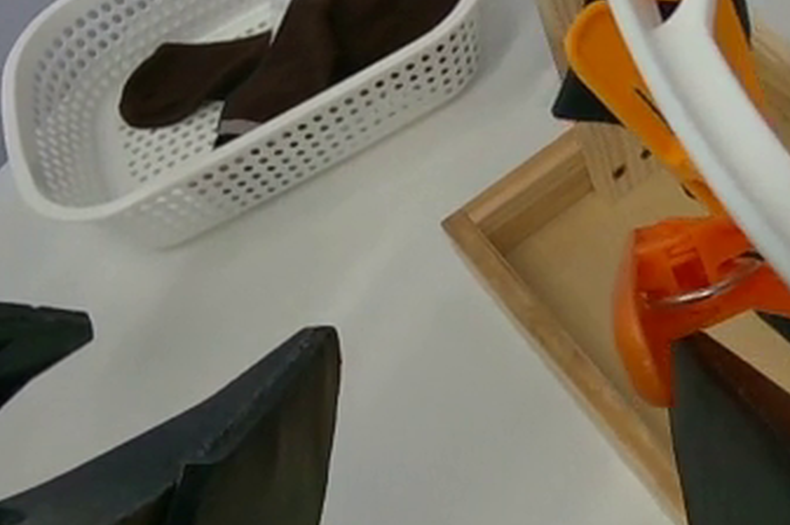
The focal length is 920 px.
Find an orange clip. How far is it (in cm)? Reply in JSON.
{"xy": [692, 273], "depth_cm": 15.3}
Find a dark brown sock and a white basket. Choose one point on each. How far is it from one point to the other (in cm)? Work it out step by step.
Dark brown sock: at (181, 78), depth: about 73.4 cm
White basket: at (160, 186), depth: about 57.8 cm
Gap in the image plane: about 10.3 cm
Depth gap = 73.4 - 57.8 = 15.6 cm
Straight-line distance = sqrt(gap in the image plane^2 + depth gap^2) = sqrt(10.3^2 + 15.6^2) = 18.7 cm
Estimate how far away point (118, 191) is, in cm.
70.1
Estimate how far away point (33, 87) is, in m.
0.69
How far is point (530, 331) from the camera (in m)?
0.51
